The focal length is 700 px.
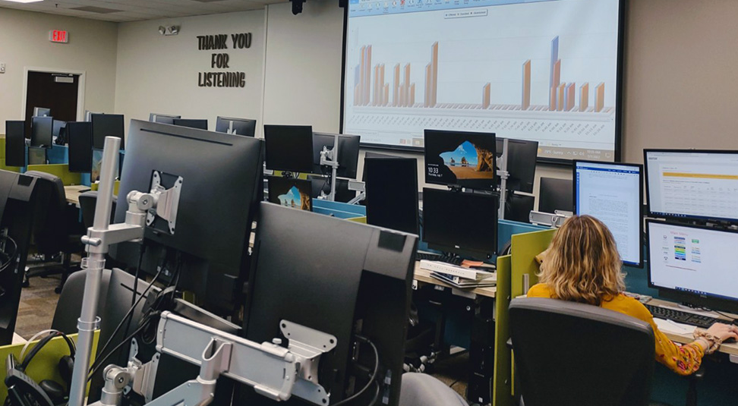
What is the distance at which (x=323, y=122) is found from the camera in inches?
324

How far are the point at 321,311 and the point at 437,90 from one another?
20.3 ft

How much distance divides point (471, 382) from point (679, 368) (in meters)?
1.05

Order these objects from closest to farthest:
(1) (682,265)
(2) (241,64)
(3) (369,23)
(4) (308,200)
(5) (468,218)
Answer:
(1) (682,265) < (5) (468,218) < (4) (308,200) < (3) (369,23) < (2) (241,64)

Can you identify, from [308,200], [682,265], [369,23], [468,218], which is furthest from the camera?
[369,23]

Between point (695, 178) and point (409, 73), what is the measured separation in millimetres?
4635

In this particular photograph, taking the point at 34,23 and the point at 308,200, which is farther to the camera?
the point at 34,23

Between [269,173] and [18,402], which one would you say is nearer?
[18,402]

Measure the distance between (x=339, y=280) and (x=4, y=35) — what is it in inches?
440

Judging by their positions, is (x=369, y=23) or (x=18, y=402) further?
(x=369, y=23)

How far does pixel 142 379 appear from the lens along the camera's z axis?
123 centimetres

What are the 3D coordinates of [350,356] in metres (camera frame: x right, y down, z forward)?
(-0.03, 0.22, 1.03)

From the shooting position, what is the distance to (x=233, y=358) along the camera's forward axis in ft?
3.36

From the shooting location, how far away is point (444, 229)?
3730mm

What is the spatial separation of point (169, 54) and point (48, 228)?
6.13 meters

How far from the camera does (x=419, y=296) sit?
3.83 m

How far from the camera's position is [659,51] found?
5.62 metres

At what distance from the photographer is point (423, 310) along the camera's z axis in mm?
3999

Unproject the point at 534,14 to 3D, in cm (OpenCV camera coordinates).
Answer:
(145, -165, 627)

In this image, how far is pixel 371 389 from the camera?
102cm

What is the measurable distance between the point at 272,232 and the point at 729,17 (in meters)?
5.18

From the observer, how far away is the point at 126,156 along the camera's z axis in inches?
54.7

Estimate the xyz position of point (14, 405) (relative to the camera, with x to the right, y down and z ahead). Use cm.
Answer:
(-72, 41, 140)
